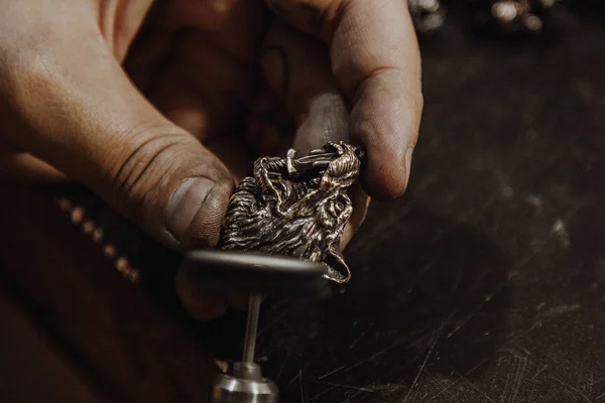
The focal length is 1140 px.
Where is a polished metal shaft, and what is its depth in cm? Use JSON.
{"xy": [251, 328], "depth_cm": 25.6}
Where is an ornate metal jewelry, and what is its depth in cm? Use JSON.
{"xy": [296, 207], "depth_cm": 26.4}
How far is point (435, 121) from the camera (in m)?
0.396
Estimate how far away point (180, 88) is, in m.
0.355
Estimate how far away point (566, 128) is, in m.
0.395
